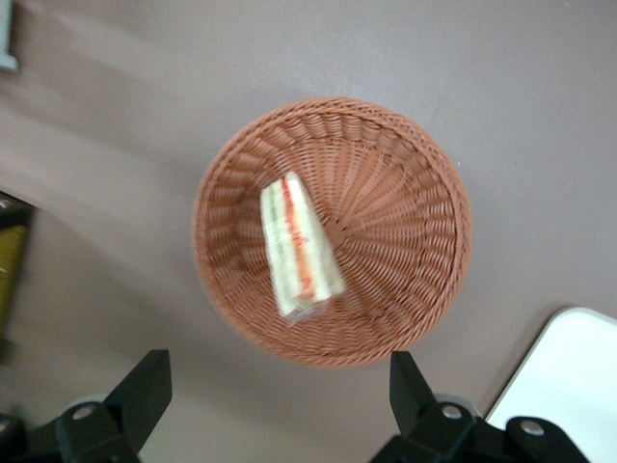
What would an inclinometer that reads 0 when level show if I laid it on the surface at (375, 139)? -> Approx. 61 degrees.
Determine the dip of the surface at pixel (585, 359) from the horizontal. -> Approx. 0 degrees.
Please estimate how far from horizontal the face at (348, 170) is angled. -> Approx. 5 degrees.
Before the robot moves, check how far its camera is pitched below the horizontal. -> Approx. 76 degrees.
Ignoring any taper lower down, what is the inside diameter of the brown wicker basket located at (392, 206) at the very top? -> Approx. 27.3 centimetres.
